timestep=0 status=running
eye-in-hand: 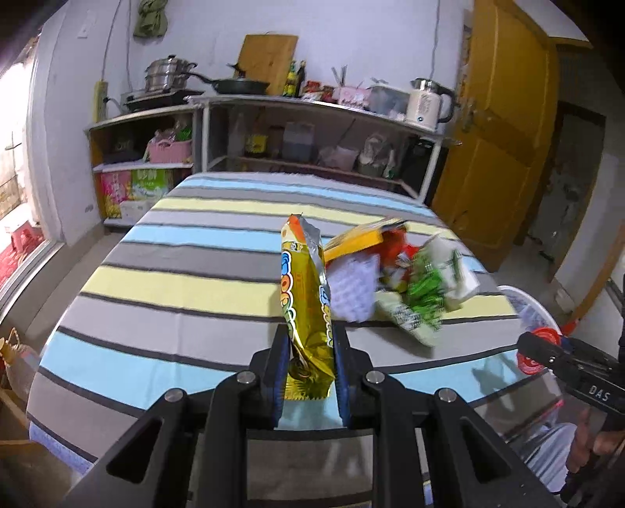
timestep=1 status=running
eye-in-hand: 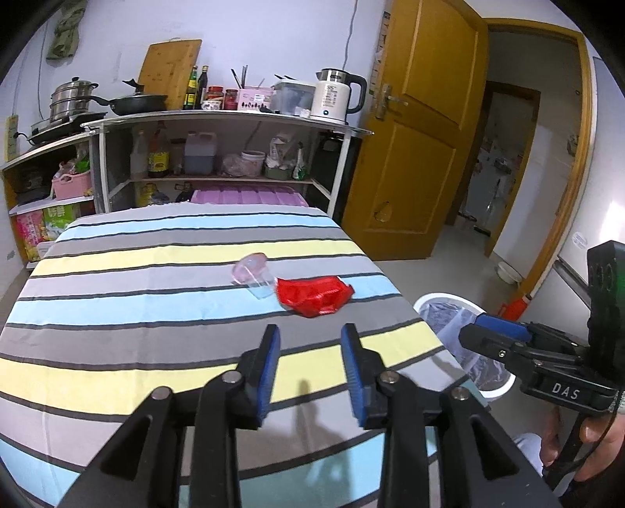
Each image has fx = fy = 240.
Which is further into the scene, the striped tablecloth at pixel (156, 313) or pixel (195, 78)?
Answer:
Pixel (195, 78)
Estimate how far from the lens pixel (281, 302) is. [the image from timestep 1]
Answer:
27.6 centimeters
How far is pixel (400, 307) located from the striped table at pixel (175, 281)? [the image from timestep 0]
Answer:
22.1 centimeters
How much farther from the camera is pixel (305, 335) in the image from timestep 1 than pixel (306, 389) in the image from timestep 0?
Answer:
14.0 centimeters
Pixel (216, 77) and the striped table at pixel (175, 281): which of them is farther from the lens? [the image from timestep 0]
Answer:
Pixel (216, 77)
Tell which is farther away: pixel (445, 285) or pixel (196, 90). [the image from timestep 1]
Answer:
Pixel (445, 285)
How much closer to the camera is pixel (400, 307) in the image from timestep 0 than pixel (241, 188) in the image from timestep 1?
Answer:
94.8 centimeters
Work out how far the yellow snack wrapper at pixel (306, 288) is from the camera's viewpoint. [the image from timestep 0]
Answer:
12.2 centimeters
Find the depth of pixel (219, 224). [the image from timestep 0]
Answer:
32.0 centimeters
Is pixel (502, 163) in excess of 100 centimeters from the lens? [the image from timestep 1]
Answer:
Yes
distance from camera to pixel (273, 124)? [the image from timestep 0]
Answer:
113.5 centimeters
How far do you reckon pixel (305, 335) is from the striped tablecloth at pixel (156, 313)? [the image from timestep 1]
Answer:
16.4 centimeters
